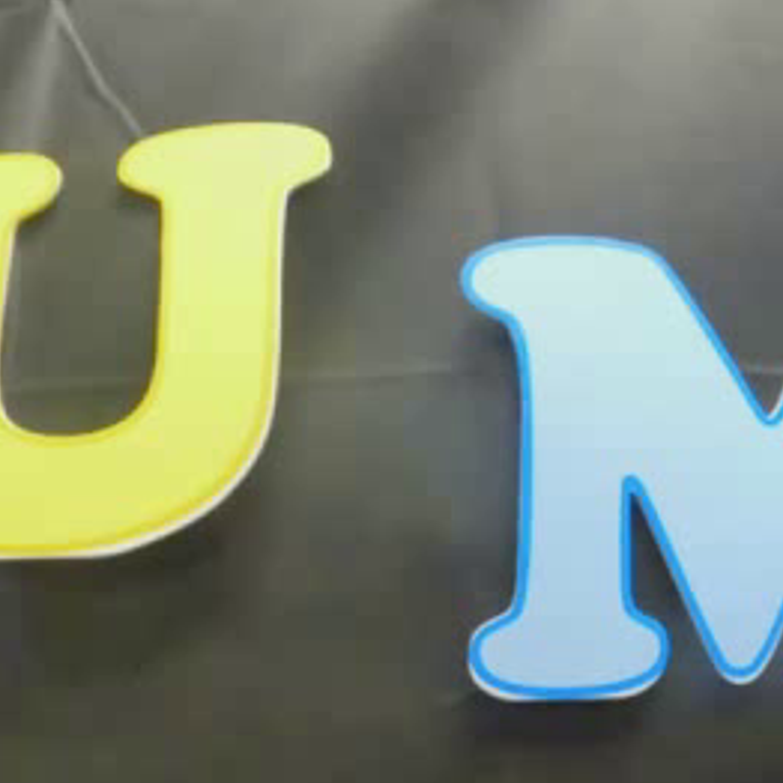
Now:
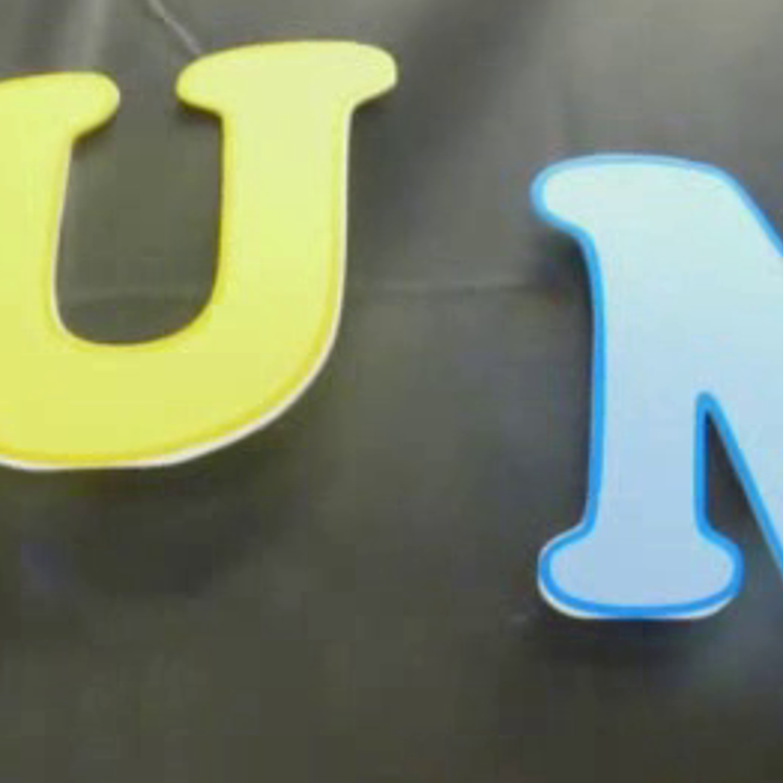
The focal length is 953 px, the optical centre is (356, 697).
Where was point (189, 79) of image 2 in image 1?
[130, 161]
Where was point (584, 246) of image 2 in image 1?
[512, 331]
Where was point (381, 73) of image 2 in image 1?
[315, 156]
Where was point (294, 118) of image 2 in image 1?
[231, 203]
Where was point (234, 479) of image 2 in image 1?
[174, 564]
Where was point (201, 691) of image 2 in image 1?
[143, 771]
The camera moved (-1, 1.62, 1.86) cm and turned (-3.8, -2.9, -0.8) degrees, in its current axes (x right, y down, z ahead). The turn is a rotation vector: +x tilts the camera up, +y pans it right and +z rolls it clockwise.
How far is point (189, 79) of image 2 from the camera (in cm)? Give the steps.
Match in image 1: (130, 161)
Lens distortion: too large to triangulate
Depth ~ 49.7 cm
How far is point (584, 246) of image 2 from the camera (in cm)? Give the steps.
Match in image 1: (512, 331)
Lens distortion: too large to triangulate
Depth ~ 50.6 cm
